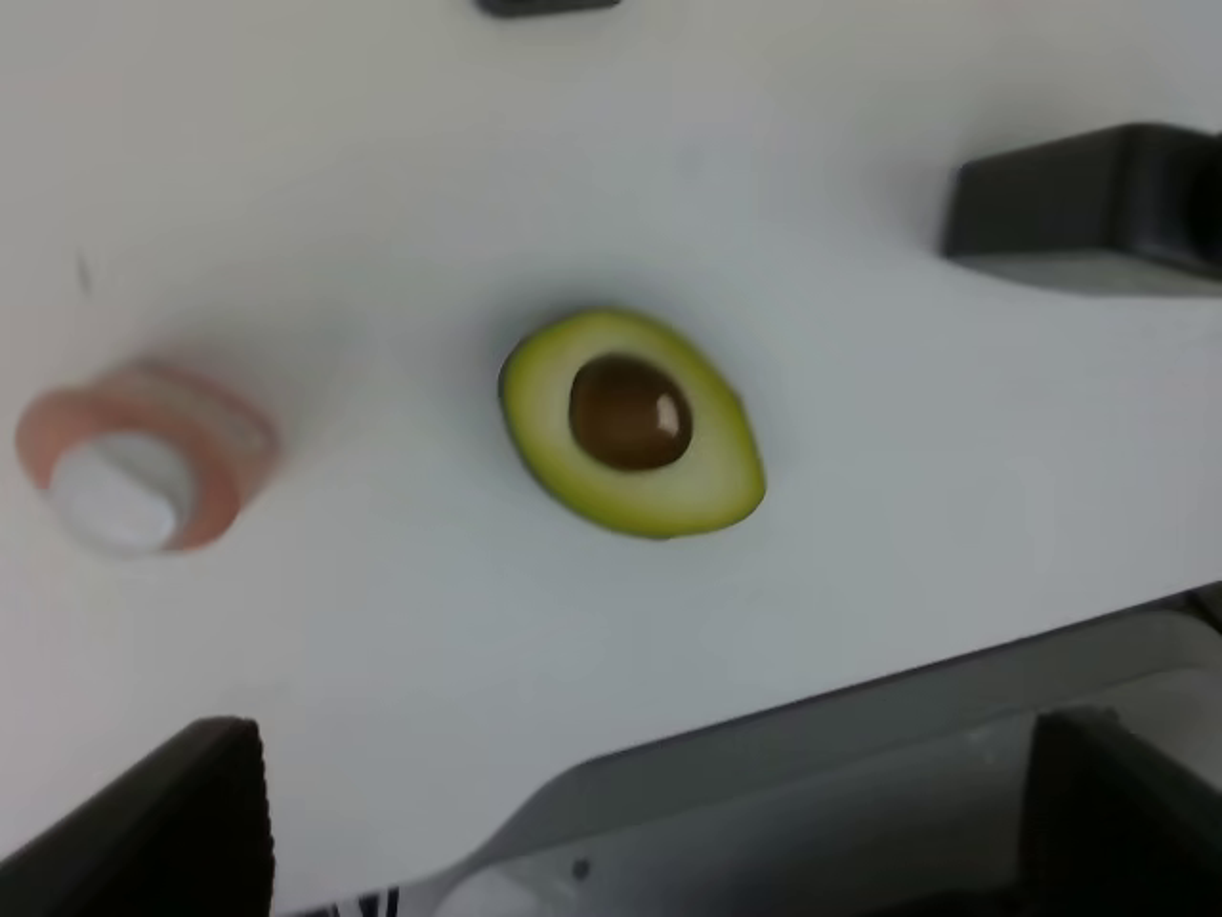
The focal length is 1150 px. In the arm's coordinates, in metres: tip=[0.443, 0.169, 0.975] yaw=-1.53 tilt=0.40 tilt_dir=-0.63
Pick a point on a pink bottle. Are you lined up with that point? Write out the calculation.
Pink bottle: pixel (146, 457)
Going straight down, the gripper lands at: (423, 485)
Error right in the picture ≈ -0.073 m
Error up in the picture ≈ 0.018 m
Picture right, in the arm's axes = (cos(yaw), sin(yaw)) = (cos(-1.53), sin(-1.53)) = (0.041, -0.999)
Picture up, in the arm's axes = (-sin(yaw), cos(yaw)) = (0.999, 0.041)
Move = error right × picture right + error up × picture up = -0.073 × (0.041, -0.999) + 0.018 × (0.999, 0.041) = (0.015, 0.074) m
Target = tip + move = (0.443, 0.169) + (0.015, 0.074) = (0.458, 0.243) m
Length of the move = √(0.015² + 0.074²) = 0.076 m
Lined up (within 0.02 m)? 0.076 ≥ 0.02, so no
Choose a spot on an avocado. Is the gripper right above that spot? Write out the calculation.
Avocado: pixel (631, 428)
Going straight down, the gripper lands at: (423, 485)
Error right in the picture ≈ 0.052 m
Error up in the picture ≈ 0.022 m
Picture right, in the arm's axes = (cos(yaw), sin(yaw)) = (cos(-1.53), sin(-1.53)) = (0.041, -0.999)
Picture up, in the arm's axes = (-sin(yaw), cos(yaw)) = (0.999, 0.041)
Move = error right × picture right + error up × picture up = 0.052 × (0.041, -0.999) + 0.022 × (0.999, 0.041) = (0.024, -0.051) m
Target = tip + move = (0.443, 0.169) + (0.024, -0.051) = (0.467, 0.118) m
Length of the move = √(0.024² + (-0.051)²) = 0.056 m
Lined up (within 0.02 m)? 0.056 ≥ 0.02, so no
